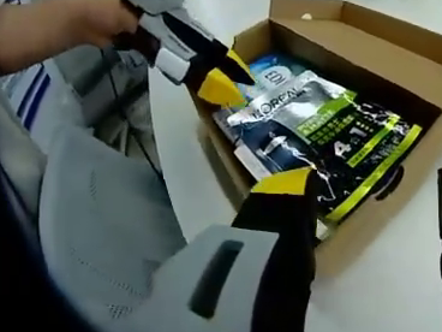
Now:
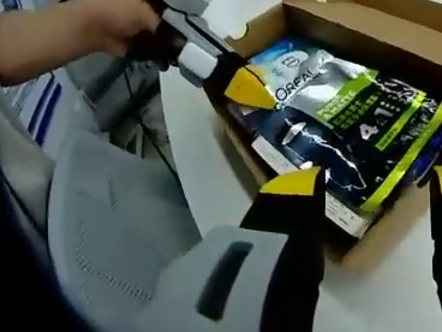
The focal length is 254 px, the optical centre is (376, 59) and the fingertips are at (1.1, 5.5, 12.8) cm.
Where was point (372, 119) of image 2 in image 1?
[347, 137]
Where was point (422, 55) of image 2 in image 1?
[392, 80]
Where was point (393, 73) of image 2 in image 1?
[370, 97]
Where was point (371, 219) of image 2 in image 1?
[333, 228]
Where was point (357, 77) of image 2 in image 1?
[337, 97]
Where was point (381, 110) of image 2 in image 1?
[356, 129]
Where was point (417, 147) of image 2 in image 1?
[384, 166]
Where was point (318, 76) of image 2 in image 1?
[302, 94]
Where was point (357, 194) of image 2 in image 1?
[325, 204]
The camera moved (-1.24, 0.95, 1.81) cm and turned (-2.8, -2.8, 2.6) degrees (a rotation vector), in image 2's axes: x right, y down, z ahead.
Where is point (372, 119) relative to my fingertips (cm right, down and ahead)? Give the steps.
Match in image 1: (347, 137)
Lens distortion: too large to triangulate
Depth by eye ~ 19.5 cm
Right of the camera = (x - centre x) * depth / focal length = (372 - 376) * 19.5 / 254 = -0.3 cm
Down from the camera = (y - centre y) * depth / focal length = (119 - 59) * 19.5 / 254 = 4.6 cm
From the fingertips = (right, down, depth) - fingertips = (-0.3, 4.6, 19.5) - (1.1, 5.5, 12.8) = (-1.4, -0.9, 6.7) cm
Is that point where the fingertips would close? no
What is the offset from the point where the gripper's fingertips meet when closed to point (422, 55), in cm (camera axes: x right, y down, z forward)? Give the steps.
Match in image 1: (392, 80)
Lens distortion: small
Without the rotation = (392, 80) rotated by (2.8, 2.8, -2.6) degrees = (405, 67)
Parallax in x = 405 - 422 = -17 px
Pixels from centre = 405 - 376 = 29 px
Depth = (focal length * move right - pixels from centre * move ahead) / parallax = (254 * (-1.24) - 29 * 1.81) / (-17) = (-314.96 - 52.49) / (-17) = -367.45 / (-17) = 21.6 cm
Right of the camera = (x - centre x) * depth / focal length = (422 - 376) * 21.6 / 254 = 3.9 cm
Down from the camera = (y - centre y) * depth / focal length = (55 - 59) * 21.6 / 254 = -0.3 cm
From the fingertips = (right, down, depth) - fingertips = (3.9, -0.3, 21.6) - (1.1, 5.5, 12.8) = (2.8, -5.8, 8.8) cm
Is that point where the fingertips would close? no
